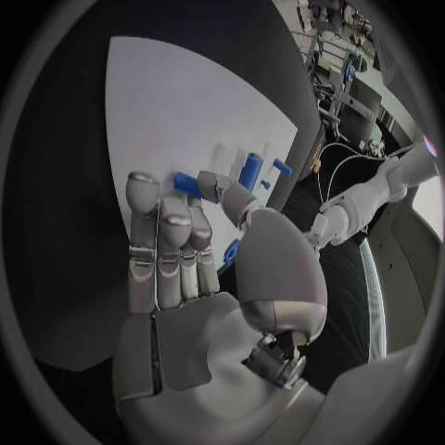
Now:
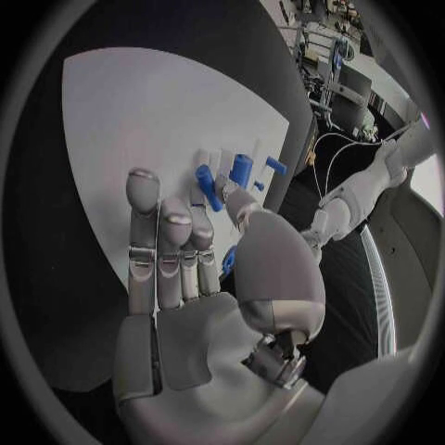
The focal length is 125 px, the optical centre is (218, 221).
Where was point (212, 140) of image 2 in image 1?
[230, 137]
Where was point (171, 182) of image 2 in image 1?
[191, 169]
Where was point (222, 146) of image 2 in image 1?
[237, 144]
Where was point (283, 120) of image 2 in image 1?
[292, 125]
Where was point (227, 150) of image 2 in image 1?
[242, 148]
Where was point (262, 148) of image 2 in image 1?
[271, 150]
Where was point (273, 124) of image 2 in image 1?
[282, 129]
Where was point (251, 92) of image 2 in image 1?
[266, 98]
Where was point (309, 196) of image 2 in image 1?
[310, 201]
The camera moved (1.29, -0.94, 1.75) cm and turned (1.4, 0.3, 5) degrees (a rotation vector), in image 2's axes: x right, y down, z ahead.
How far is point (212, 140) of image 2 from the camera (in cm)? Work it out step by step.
Match in image 1: (230, 137)
Lens distortion: too large to triangulate
Depth ≈ 12.9 cm
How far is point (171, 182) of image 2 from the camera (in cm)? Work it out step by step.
Match in image 1: (191, 169)
Lens distortion: too large to triangulate
Depth ≈ 11.8 cm
